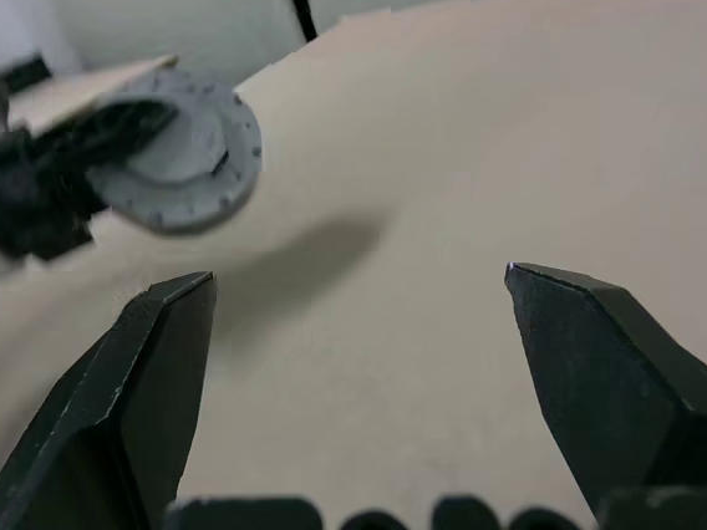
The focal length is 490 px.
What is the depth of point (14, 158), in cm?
22.5
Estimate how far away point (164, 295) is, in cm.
8.1
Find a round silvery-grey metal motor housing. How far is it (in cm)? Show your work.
Location: (188, 182)
Edge pixels: (164, 233), (188, 73)
Span in the image = √((188 - 164)² + (233 - 73)²) = 162 px
Actual span ≈ 8.1 cm
Depth = focal length · actual span / span in the image = 490 · 8.1 / 162 = 24.5 cm
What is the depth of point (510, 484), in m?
0.157
